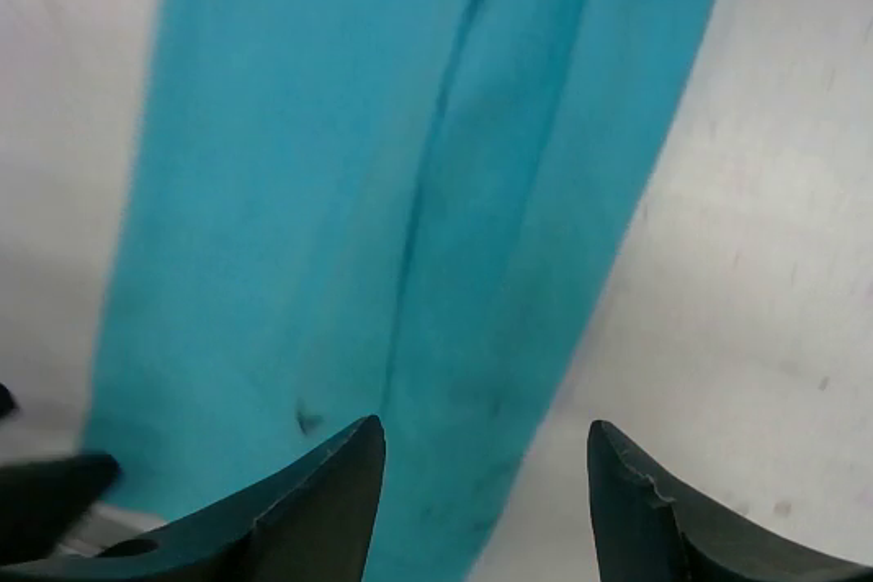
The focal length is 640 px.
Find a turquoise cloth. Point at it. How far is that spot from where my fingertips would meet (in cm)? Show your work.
Where the fingertips would meet: at (483, 437), depth: about 14.9 cm
Turquoise cloth: at (399, 156), depth: about 22.3 cm
Ahead = object depth - fingertip depth = 22.3 - 14.9 = 7.4 cm
Right of the fingertips: about -3.2 cm
Down from the fingertips: about -9.0 cm
Straight-line distance = sqrt(ahead^2 + right^2 + down^2) = sqrt(7.4^2 + (-3.2)^2 + (-9.0)^2) = 12.1 cm
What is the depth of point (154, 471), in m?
0.27
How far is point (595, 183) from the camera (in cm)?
21.6
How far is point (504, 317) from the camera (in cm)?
23.1
